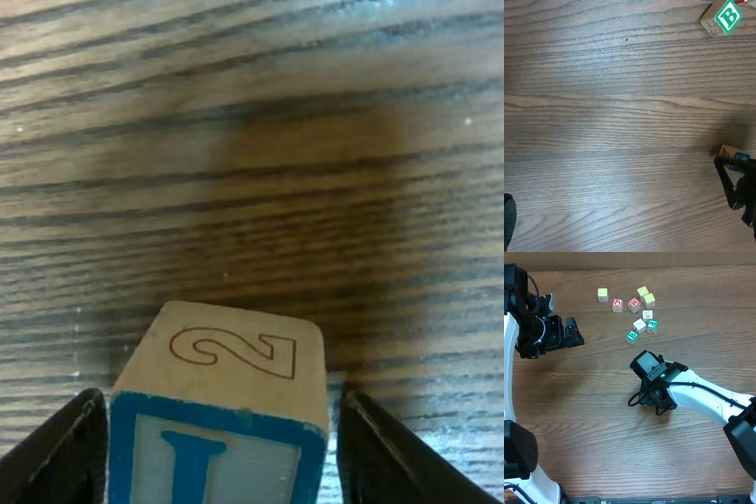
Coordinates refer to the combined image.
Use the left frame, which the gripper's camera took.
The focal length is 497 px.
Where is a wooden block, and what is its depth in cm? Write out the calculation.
Pixel: (222, 364)
Edge pixels: (109, 407), (327, 407)
Apparent size = 327 − 109 = 218 px
Real size ≈ 3.1 cm
Depth = focal length × real size ÷ apparent size = 497 × 3.1 ÷ 218 = 7.1 cm
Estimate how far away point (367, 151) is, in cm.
8.2
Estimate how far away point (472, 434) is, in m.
0.094
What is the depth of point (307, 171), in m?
0.085
